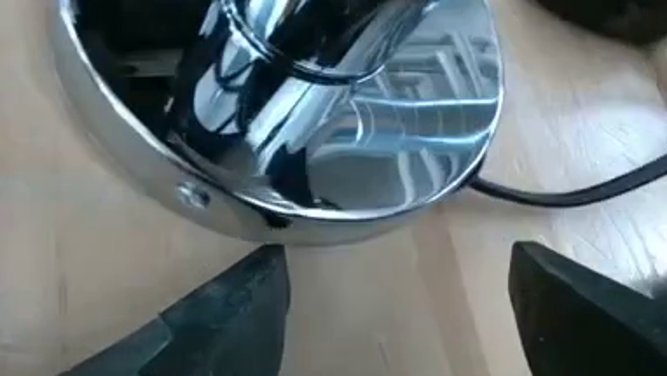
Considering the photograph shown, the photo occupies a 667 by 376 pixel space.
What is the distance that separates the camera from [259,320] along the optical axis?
0.08 m

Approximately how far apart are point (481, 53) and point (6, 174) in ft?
0.33

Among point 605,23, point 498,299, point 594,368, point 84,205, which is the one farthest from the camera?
point 605,23

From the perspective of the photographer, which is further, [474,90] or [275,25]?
[474,90]

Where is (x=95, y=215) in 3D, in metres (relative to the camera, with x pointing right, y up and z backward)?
(-0.042, -0.005, -0.100)

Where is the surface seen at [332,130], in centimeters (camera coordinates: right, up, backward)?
(0.0, 1.1, -10.8)

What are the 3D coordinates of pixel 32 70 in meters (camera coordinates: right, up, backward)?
(-0.055, 0.022, -0.105)

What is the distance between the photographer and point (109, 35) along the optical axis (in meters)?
0.10

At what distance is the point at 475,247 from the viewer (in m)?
0.13

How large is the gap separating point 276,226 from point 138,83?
0.116 ft

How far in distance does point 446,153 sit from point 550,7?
0.10m

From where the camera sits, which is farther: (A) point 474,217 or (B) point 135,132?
(A) point 474,217

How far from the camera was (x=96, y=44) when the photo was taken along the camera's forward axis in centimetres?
10.0

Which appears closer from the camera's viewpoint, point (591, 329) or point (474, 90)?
point (591, 329)

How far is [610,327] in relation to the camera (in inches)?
2.85

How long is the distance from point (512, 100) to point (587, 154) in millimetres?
28

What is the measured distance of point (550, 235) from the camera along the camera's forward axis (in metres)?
0.14

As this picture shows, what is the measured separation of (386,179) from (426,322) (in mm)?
34

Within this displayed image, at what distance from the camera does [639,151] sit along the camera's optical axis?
6.83 inches

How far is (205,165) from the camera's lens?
0.326 ft

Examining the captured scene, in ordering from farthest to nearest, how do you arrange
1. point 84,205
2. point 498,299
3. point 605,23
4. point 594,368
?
point 605,23 > point 498,299 > point 84,205 > point 594,368

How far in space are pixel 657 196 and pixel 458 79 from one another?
8.8cm

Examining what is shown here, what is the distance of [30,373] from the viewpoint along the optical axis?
88 millimetres
